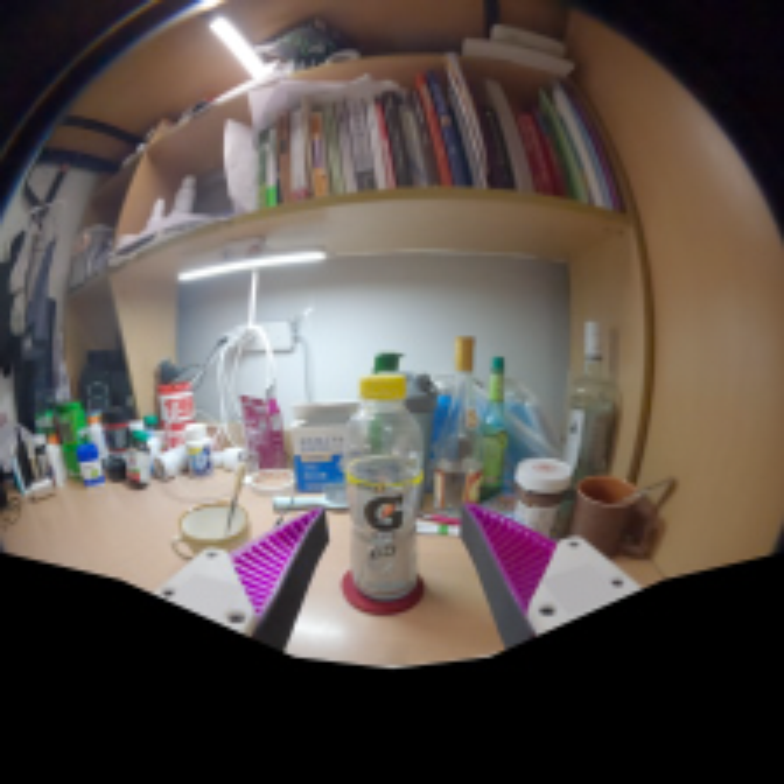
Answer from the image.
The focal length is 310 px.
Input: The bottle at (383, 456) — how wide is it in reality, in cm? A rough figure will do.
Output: 6 centimeters wide.
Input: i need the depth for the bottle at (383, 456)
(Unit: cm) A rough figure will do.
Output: 24 centimeters from the camera.
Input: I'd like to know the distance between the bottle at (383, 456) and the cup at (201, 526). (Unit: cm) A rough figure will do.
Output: They're about 28 centimeters apart.
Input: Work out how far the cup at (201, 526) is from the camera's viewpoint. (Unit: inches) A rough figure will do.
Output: It's roughly 12 inches from the lens.
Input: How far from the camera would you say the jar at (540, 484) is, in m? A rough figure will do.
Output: Close to 0.34 meters.
